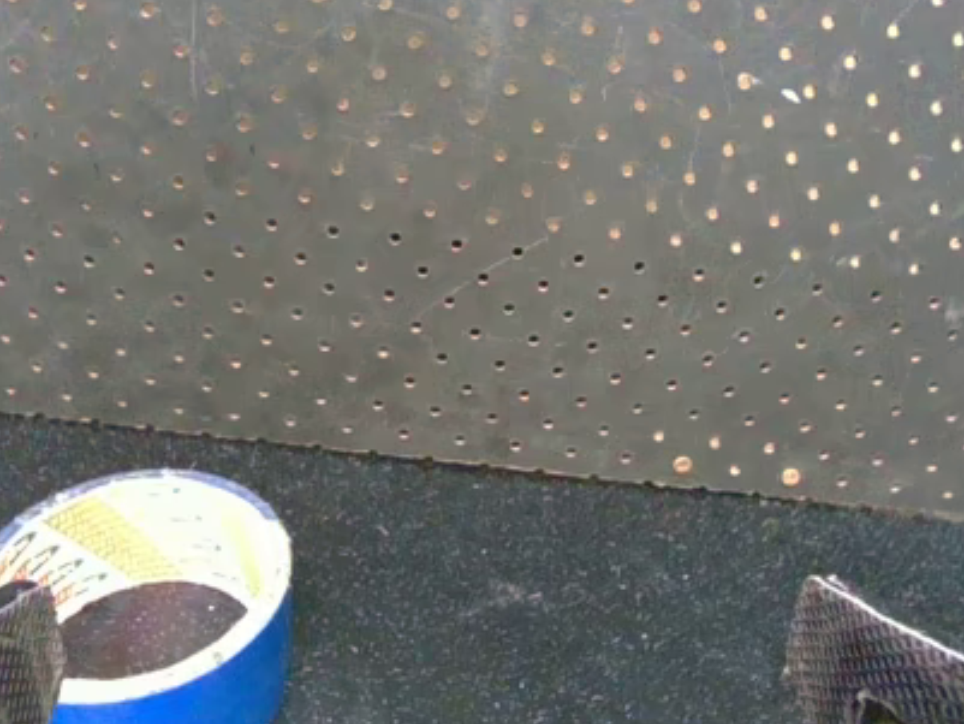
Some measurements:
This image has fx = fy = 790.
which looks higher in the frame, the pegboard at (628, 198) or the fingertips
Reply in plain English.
In the frame, the pegboard at (628, 198) appears higher than the fingertips.
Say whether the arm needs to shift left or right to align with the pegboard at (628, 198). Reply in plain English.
My answer: right.
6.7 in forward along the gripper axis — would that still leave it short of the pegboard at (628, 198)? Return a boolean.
true
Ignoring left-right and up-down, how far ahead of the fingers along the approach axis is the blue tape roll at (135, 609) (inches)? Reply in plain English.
I'd say 4.9 in.
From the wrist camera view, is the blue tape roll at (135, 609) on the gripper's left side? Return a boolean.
true
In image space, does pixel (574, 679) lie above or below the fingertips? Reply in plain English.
In the picture, pixel (574, 679) is below the fingertips.
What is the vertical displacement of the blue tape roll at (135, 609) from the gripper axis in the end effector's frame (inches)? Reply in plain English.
A correction of 5.4 in down.
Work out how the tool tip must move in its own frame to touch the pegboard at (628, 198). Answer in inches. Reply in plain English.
You'd move 3.1 in right, 1.0 in down and 9.7 in forward.
